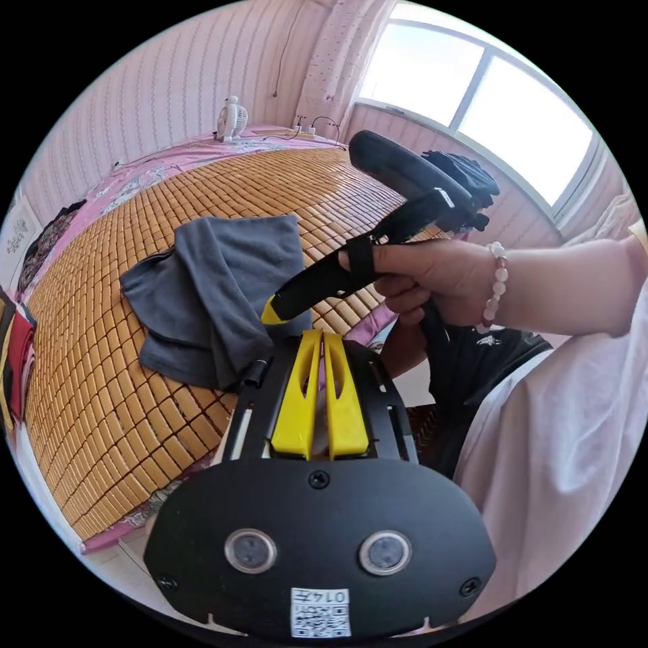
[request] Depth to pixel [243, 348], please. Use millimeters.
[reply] Estimated at 241 mm.
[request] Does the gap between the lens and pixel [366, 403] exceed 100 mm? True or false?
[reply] False
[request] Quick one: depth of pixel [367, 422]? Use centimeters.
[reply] The camera is 6.8 cm from pixel [367, 422].
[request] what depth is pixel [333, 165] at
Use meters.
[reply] Roughly 0.674 m.
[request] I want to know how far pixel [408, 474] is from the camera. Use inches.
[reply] Estimated at 1.8 in.
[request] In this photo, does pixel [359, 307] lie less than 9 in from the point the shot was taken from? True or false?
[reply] False
